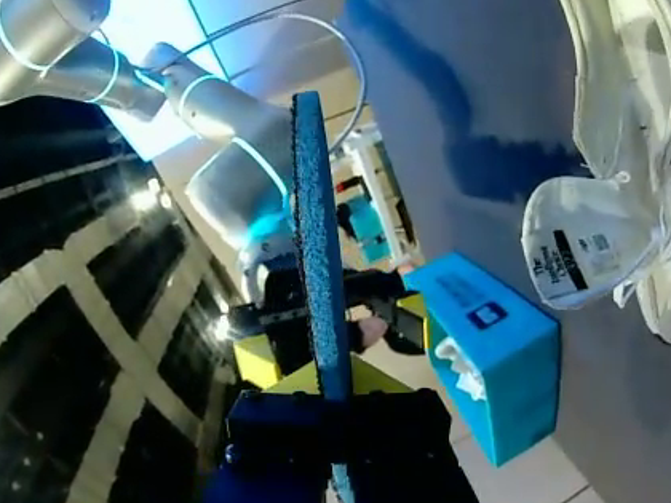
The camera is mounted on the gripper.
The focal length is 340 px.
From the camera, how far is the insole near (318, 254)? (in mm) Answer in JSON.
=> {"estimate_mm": 79}
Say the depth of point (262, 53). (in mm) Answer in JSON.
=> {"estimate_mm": 1747}
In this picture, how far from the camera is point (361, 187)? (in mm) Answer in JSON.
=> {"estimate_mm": 2112}
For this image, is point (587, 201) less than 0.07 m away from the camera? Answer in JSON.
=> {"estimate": false}
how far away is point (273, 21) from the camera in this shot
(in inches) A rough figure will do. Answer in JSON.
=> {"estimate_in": 66}
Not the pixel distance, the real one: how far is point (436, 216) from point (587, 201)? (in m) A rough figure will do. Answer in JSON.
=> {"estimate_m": 0.65}
